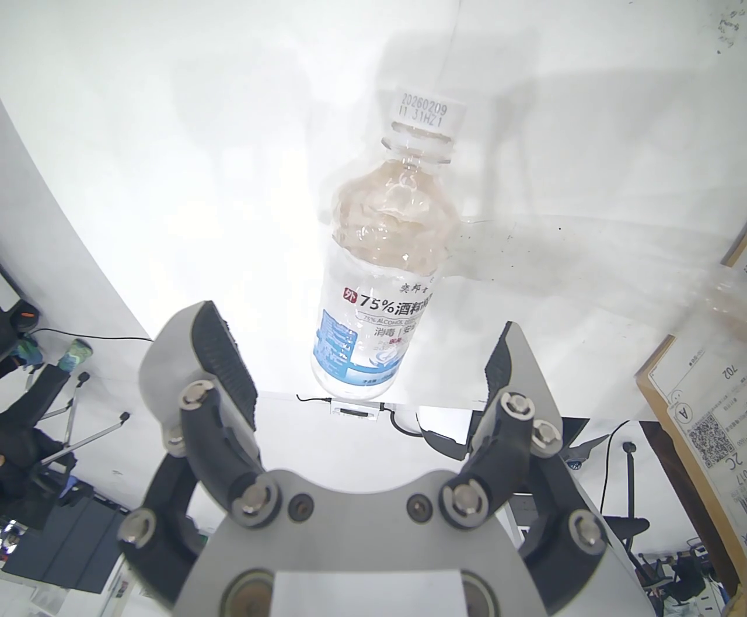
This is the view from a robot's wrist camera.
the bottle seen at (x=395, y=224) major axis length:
6.5in
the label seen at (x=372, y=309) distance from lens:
5.6in
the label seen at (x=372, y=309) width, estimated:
2.1in
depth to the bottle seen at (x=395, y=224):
4.9in
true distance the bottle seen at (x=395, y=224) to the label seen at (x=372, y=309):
1.7in
